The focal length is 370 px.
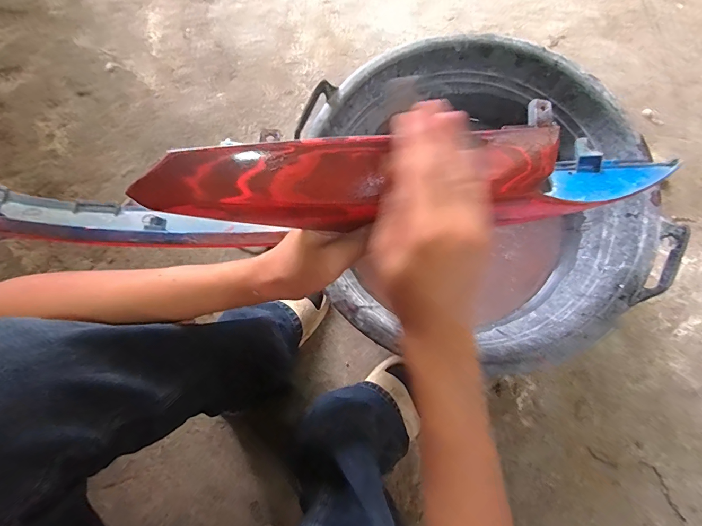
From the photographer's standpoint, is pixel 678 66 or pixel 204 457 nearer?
pixel 204 457

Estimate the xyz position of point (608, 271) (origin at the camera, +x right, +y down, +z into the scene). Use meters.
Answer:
(0.344, 0.012, 0.499)

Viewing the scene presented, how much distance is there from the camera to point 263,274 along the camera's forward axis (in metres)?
0.304

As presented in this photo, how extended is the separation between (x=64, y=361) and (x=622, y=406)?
749 mm

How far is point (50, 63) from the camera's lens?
784 mm

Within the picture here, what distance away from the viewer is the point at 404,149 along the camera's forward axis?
9.81 inches

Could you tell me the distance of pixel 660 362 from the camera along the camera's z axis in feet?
2.026

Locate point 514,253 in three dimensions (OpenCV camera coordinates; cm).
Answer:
(26.0, -1.6, 59.4)

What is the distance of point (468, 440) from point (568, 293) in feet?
1.185

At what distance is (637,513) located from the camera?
1.891 ft

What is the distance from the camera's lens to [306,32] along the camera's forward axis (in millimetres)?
770

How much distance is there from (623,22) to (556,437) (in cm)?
80.6

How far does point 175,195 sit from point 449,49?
474 millimetres

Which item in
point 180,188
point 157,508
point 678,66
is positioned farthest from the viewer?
point 678,66

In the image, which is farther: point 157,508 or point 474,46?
point 157,508

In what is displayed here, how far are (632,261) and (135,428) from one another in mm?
568

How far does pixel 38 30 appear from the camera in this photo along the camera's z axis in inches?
31.54

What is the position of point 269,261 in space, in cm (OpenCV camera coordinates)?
(-6.7, -0.2, 30.5)

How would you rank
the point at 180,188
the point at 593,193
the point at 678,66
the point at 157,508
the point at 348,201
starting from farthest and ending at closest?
the point at 678,66 → the point at 157,508 → the point at 593,193 → the point at 348,201 → the point at 180,188

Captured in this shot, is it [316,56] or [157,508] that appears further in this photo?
[316,56]

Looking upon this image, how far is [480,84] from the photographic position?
577mm

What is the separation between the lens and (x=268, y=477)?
0.608 m

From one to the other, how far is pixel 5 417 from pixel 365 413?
12.76 inches
